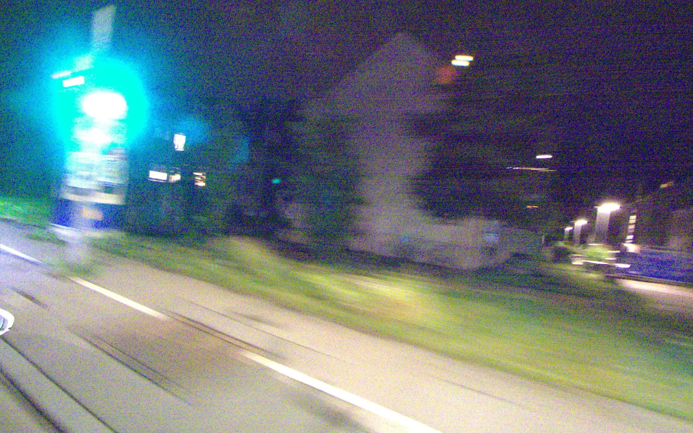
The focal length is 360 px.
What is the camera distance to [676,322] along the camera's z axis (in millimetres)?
7236

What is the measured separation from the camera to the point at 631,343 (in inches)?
211

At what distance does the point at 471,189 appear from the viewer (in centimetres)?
848

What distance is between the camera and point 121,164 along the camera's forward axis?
28.2 ft

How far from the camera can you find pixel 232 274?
643 centimetres

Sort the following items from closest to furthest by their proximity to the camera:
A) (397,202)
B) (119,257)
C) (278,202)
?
(119,257)
(397,202)
(278,202)

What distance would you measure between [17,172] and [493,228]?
19.1 meters

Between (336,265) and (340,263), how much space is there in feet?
2.04

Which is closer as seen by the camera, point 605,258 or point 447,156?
point 447,156

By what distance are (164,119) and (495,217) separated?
28.6 meters

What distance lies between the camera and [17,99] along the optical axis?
21236mm

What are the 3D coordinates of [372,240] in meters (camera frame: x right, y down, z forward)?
(1.21, 0.70, 17.81)

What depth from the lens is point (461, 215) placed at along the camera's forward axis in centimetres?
902

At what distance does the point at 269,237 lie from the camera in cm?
1827

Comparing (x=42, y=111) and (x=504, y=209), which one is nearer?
(x=504, y=209)

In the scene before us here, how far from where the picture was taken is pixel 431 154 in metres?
8.05

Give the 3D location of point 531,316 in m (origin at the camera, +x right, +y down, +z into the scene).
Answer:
(3.28, 1.55, 6.37)

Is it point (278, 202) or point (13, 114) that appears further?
point (278, 202)

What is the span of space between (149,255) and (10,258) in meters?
2.10

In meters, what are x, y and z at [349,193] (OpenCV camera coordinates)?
(0.06, -0.90, 10.07)

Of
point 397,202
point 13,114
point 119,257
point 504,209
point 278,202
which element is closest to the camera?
point 119,257

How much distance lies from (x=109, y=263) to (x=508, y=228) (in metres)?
15.9

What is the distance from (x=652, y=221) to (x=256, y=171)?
44.8m
